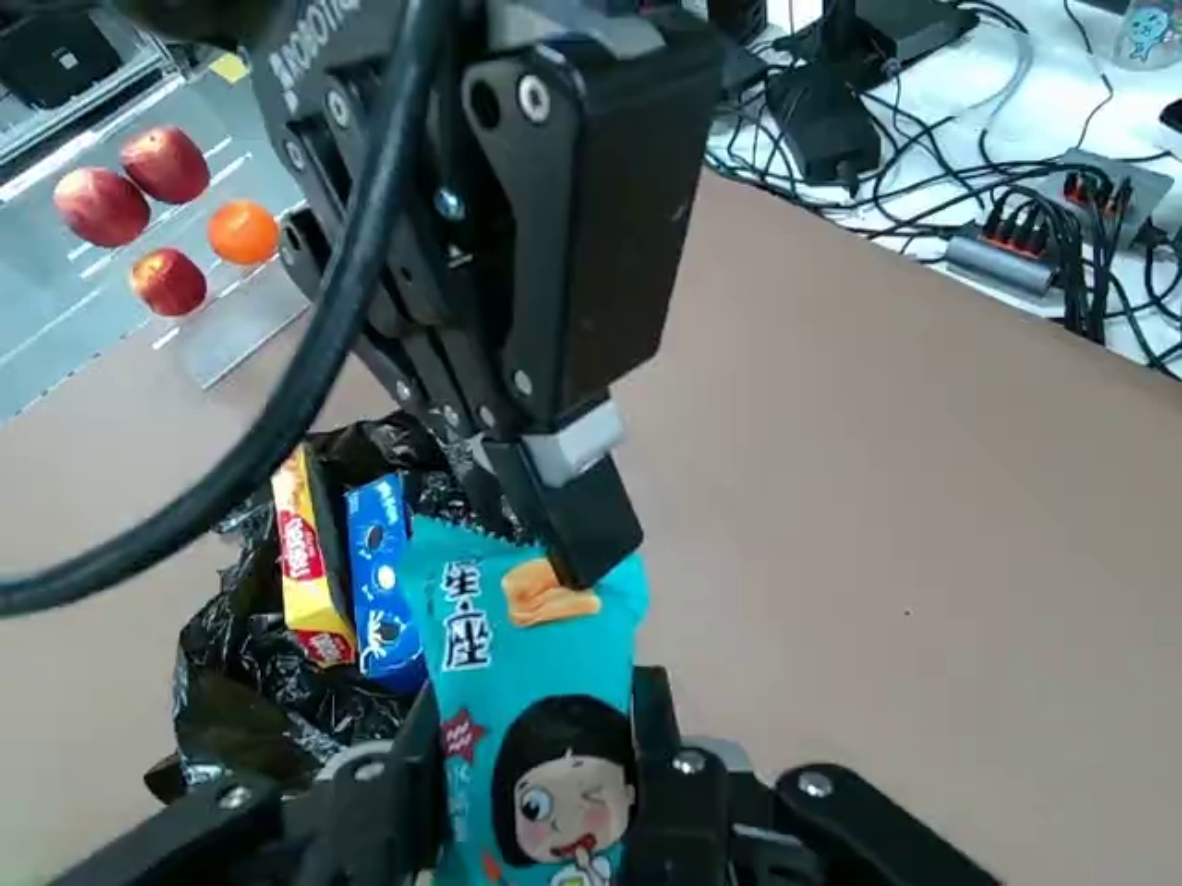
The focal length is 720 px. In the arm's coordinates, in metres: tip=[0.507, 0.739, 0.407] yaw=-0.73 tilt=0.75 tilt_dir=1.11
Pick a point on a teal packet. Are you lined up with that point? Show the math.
Teal packet: at (530, 656)
Where the gripper would land if it went straight down: (554, 696)
Error right in the picture: about 0.004 m
Error up in the picture: about 0.000 m
Picture right, in the arm's axes = (cos(yaw), sin(yaw)) = (cos(-0.73), sin(-0.73)) = (0.745, -0.667)
Picture up, in the arm's axes = (-sin(yaw), cos(yaw)) = (0.667, 0.745)
Move = error right * picture right + error up * picture up = 0.004 * (0.745, -0.667) + 0.000 * (0.667, 0.745) = (0.003, -0.003) m
New position = tip + move = (0.507, 0.739) + (0.003, -0.003) = (0.510, 0.736) m
Distance to move = sqrt(0.003^2 + (-0.003)^2) = 0.004 m
Lined up (within 0.02 m)? 0.004 < 0.02, so yes
